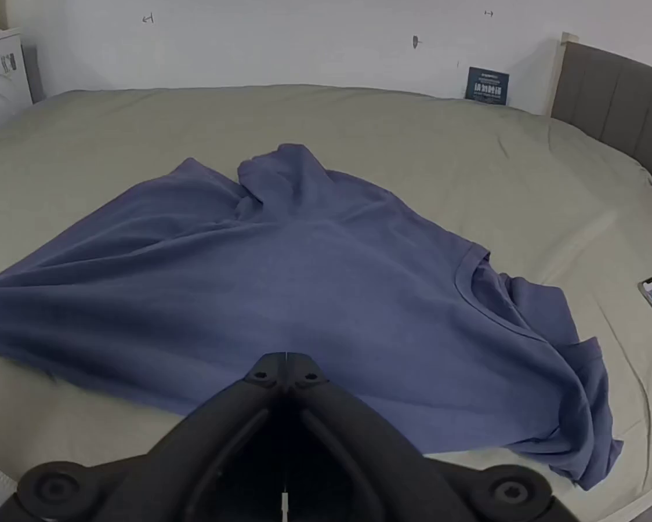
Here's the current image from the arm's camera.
From the camera, how far is point (336, 123)?
A. 65.8 cm B. 32.7 cm
Answer: A
Which is closer: point (100, 44), point (138, 272)?
A. point (138, 272) B. point (100, 44)
Answer: A
Determine the distance from point (336, 123) to point (100, 44).
A. 106.7 cm B. 69.8 cm
Answer: A
Is point (474, 105) nearer to the camera than point (536, 184), or the other way round?
A. point (474, 105) B. point (536, 184)
Answer: B
Distance of point (474, 105) relative to point (536, 184)?
A. 30.4 cm B. 58.6 cm
Answer: B
camera to point (313, 271) distance pls
A. 51.8 cm B. 30.8 cm
Answer: B
